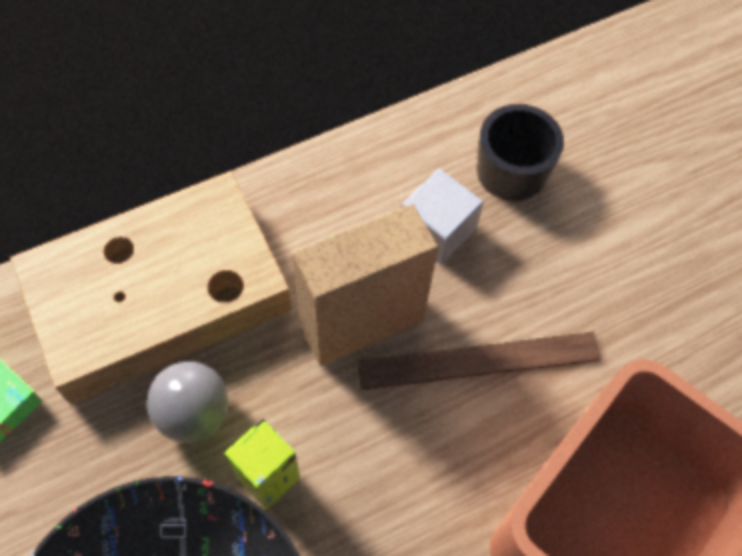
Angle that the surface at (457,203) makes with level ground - 0 degrees
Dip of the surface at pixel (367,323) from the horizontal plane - 90 degrees
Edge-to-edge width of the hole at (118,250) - 16 millimeters
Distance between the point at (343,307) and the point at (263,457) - 77 millimeters
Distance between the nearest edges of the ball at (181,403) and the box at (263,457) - 21 millimeters
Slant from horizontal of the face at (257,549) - 47 degrees
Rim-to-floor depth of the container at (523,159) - 32 millimeters
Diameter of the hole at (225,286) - 19 millimeters
